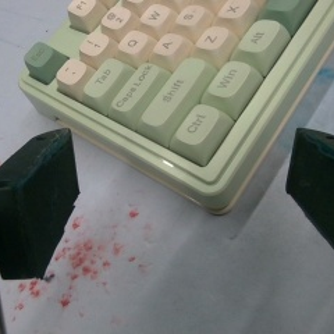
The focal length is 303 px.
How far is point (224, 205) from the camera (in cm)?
12.3
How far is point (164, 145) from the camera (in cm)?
12.7
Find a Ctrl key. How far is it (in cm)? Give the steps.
Location: (199, 128)
Opposite edges: (186, 155), (216, 109)
Span in the image = √((216 − 186)² + (155 − 109)²) = 55 px
Actual span ≈ 2.2 cm
Depth = focal length × actual span ÷ span in the image = 303 × 2.2 ÷ 55 = 12.1 cm
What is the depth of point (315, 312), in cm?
10.3
